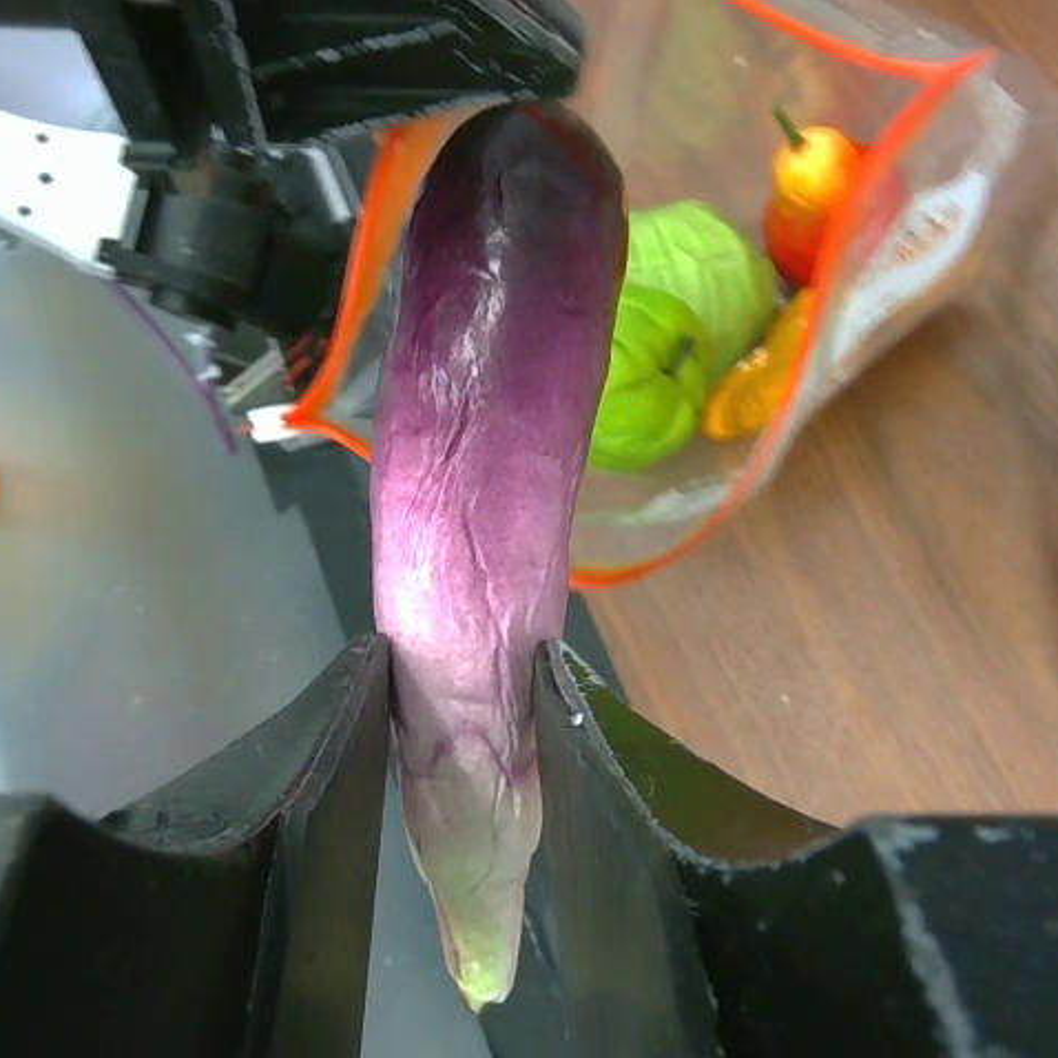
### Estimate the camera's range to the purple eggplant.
143 millimetres

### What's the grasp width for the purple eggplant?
33 millimetres

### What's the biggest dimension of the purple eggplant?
137 millimetres

